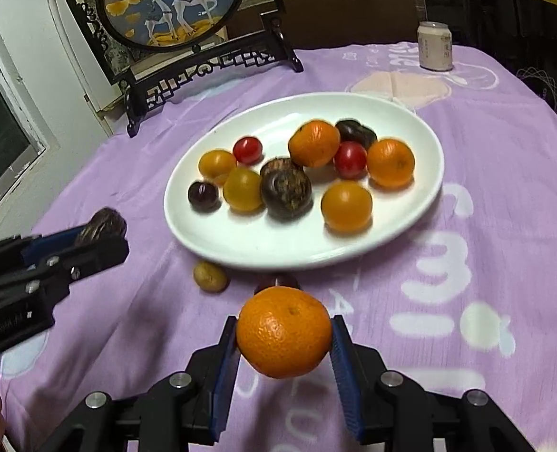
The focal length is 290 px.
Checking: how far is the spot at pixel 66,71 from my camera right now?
Approximately 1013 millimetres
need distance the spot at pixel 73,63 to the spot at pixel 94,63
Approximately 135 millimetres
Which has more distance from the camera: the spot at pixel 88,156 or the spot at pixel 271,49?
The spot at pixel 88,156
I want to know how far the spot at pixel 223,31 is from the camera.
Approximately 1086 millimetres
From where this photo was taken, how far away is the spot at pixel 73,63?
Approximately 1041 millimetres
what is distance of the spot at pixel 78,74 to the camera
Approximately 1084 millimetres
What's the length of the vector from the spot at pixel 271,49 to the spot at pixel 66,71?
Approximately 1193 millimetres
